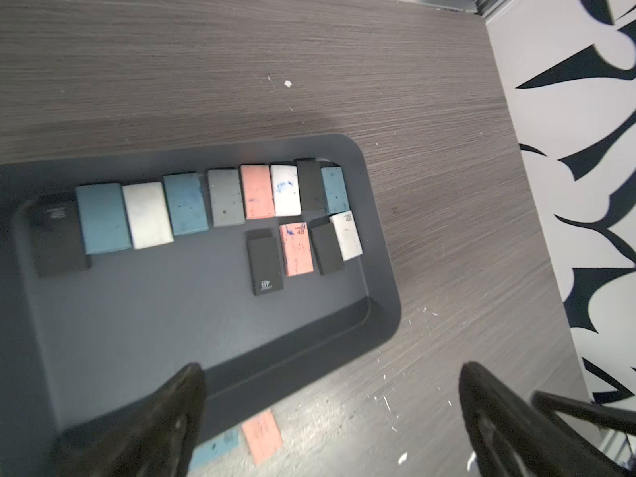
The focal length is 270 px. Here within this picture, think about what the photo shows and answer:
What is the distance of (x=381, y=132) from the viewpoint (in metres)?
0.32

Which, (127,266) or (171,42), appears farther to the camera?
(171,42)

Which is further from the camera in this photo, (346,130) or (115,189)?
(346,130)

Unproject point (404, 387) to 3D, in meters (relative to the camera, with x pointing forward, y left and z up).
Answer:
(0.293, -0.096, -0.152)

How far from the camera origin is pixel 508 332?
0.38 m

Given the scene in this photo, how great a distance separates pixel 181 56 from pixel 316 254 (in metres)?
0.20

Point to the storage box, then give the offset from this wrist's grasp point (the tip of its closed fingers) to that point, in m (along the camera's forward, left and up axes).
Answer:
(146, 314), offset (0.106, 0.130, -0.005)

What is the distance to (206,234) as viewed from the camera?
0.22 metres

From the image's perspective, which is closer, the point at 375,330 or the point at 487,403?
the point at 487,403

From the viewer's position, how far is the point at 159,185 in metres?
0.20

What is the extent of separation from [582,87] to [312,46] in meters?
0.43

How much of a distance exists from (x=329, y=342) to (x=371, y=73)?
0.30 meters

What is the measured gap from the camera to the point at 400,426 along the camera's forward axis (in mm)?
286

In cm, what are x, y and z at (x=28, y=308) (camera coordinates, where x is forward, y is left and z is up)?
(17.9, 18.5, -4.2)

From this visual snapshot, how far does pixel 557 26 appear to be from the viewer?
39.9 cm

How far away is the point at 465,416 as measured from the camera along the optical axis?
9.5 centimetres

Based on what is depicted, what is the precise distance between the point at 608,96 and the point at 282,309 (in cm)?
54.9

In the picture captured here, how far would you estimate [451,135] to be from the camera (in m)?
0.38
